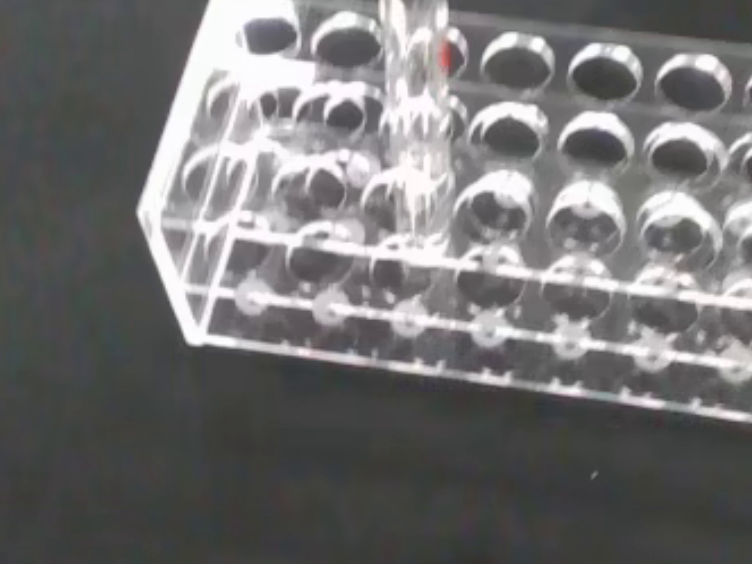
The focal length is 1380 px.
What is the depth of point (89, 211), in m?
0.44
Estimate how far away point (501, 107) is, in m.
0.38
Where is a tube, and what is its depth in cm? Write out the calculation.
Location: (417, 48)
Opposite edges: (386, 59), (445, 58)
Size in pixels = √((445 - 386)² + (59 - 58)²) = 59 px
Actual size ≈ 1.5 cm
Distance = focal length × actual size / size in pixels = 1380 × 1.5 / 59 = 35.1 cm
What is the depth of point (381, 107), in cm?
39.2
